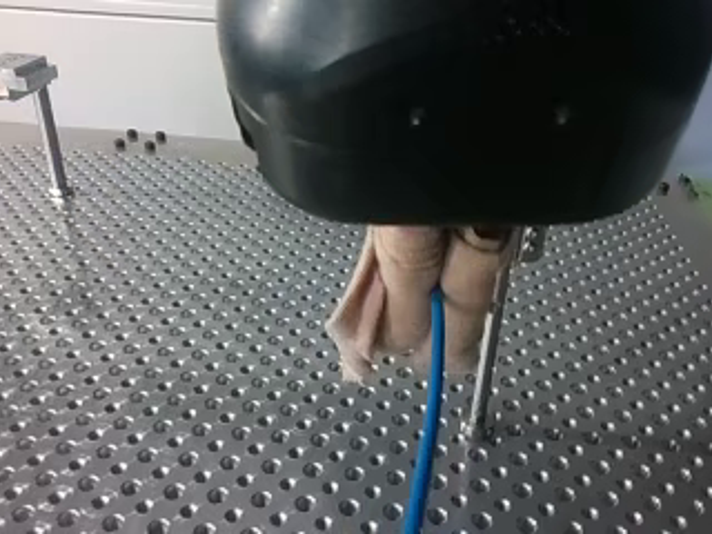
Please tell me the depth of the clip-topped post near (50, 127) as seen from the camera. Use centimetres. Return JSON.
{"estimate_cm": 55.9}
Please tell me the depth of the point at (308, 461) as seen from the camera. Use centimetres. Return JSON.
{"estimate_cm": 32.9}
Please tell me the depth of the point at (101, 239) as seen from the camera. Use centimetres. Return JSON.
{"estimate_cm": 52.1}
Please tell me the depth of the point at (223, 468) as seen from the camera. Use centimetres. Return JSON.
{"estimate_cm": 32.8}
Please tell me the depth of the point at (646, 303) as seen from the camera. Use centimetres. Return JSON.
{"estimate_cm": 46.2}
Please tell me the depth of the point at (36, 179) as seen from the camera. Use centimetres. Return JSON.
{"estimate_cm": 61.3}
